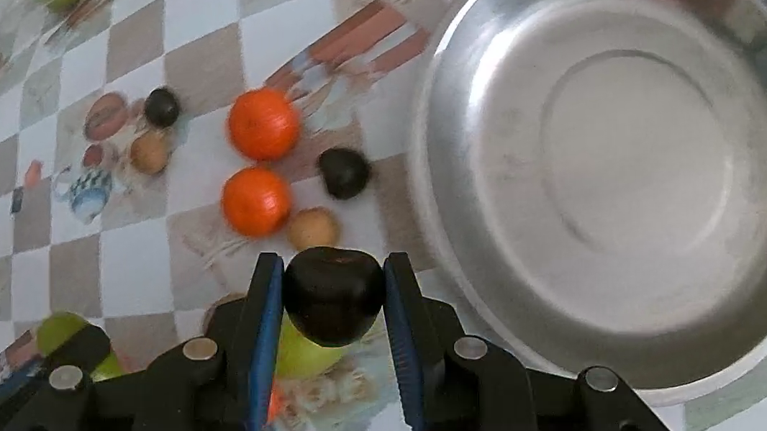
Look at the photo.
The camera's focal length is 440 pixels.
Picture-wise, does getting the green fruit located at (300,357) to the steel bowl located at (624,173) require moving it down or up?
up
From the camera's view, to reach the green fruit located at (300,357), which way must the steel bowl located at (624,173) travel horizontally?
left
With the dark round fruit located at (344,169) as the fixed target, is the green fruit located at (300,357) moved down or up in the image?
up
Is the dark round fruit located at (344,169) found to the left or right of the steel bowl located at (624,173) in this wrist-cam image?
left
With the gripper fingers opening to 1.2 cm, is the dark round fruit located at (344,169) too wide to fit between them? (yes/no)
yes
